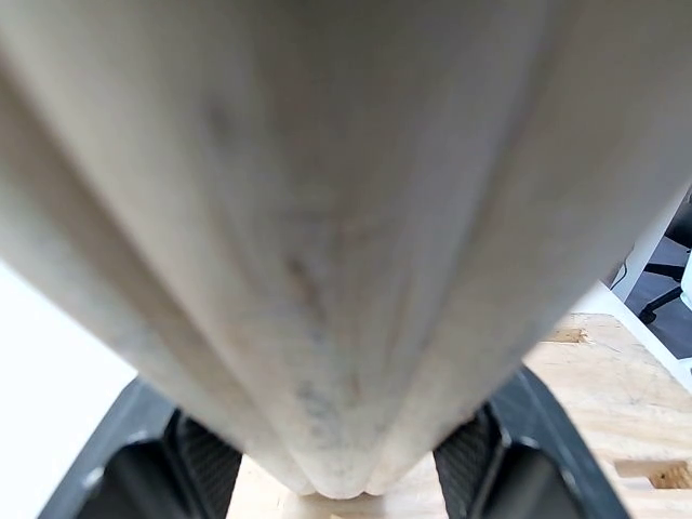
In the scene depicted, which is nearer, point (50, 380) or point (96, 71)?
point (96, 71)

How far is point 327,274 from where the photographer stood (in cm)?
4.1

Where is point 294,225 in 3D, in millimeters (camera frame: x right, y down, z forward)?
(-6, -6, 37)

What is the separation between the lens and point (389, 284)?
42 mm

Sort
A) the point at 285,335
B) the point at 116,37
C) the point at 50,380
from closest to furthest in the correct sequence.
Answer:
the point at 116,37, the point at 285,335, the point at 50,380

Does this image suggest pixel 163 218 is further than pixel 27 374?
No

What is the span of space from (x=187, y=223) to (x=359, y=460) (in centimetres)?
5.8

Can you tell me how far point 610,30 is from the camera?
0.028 metres

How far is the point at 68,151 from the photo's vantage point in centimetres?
3.3

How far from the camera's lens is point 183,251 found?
4.0 centimetres

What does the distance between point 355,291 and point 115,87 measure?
1.24 inches

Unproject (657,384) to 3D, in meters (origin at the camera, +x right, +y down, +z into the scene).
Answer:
(0.129, 0.045, 0.135)

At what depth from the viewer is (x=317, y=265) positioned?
0.040 m

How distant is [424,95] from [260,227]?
2.2 centimetres

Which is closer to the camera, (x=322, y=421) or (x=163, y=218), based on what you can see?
(x=163, y=218)

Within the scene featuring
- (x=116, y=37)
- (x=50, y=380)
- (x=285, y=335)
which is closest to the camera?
(x=116, y=37)

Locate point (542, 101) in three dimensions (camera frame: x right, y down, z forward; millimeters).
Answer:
(19, -17, 32)

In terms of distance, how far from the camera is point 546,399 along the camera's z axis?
0.059 m

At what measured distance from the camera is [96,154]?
0.033 meters

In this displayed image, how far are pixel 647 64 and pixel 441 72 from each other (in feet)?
0.065

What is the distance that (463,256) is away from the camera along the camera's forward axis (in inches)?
1.63

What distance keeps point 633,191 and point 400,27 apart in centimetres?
3.1

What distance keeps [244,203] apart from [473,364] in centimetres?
4.2
